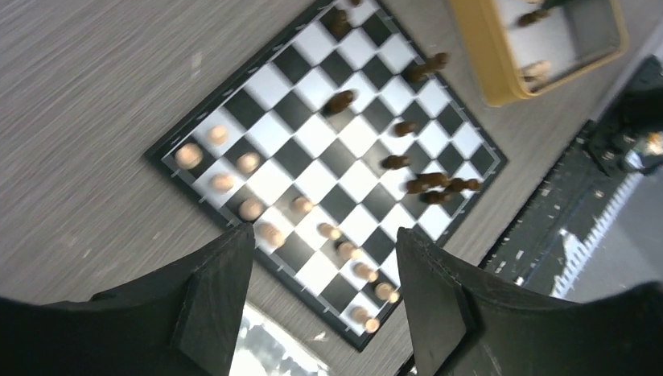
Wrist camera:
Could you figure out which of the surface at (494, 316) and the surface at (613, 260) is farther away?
The more distant is the surface at (613, 260).
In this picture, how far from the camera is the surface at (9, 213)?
About 0.27 m from the camera.
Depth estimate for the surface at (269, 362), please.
I'd say 0.34 m.
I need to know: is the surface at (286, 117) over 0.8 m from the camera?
Nope.
